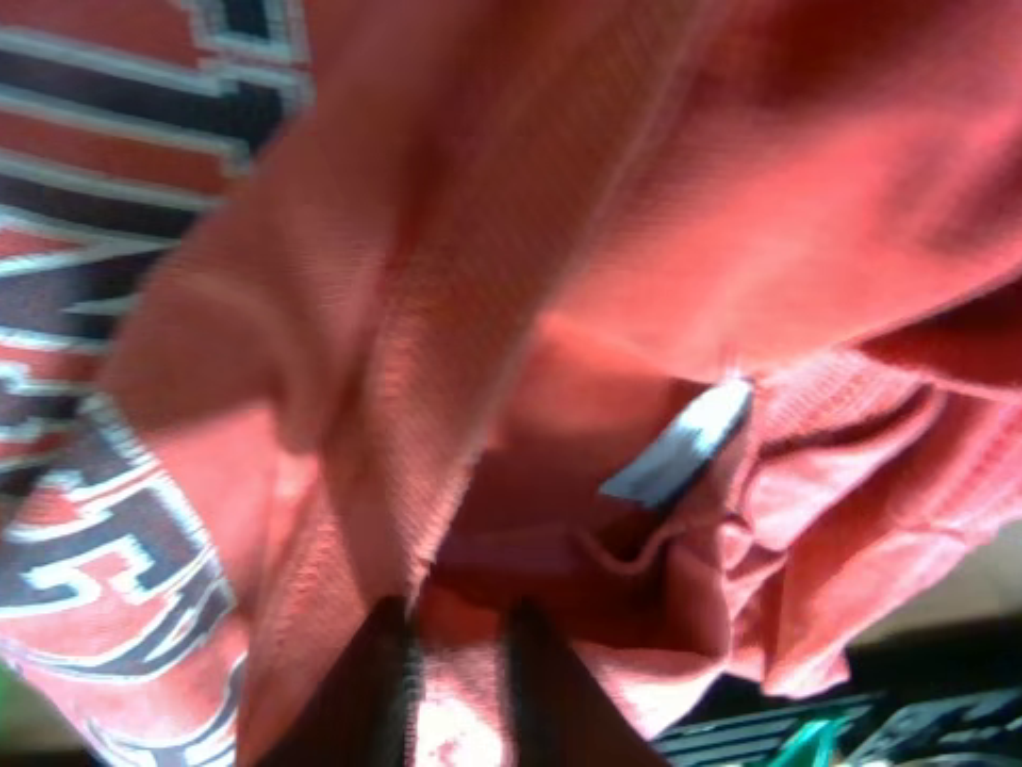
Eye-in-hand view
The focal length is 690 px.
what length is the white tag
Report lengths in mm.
30 mm.

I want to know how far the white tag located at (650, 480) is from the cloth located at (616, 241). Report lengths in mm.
57 mm.

